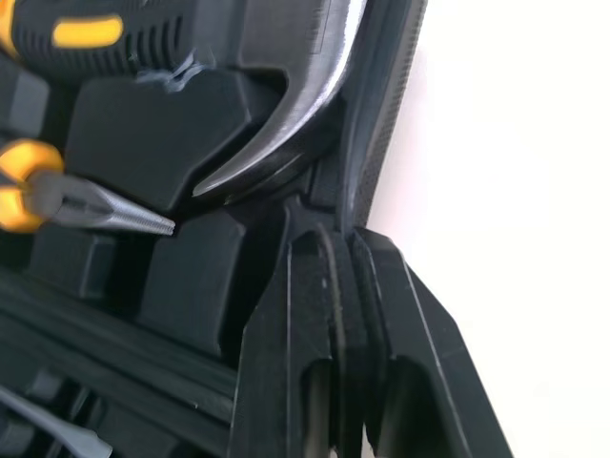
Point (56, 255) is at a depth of 0.123 meters.
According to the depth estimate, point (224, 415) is 0.097 meters from the camera.
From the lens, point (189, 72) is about 0.105 meters away.
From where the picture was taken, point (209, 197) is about 0.101 meters away.
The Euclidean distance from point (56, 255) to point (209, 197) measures 0.063 meters.
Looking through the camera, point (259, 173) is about 0.095 meters away.
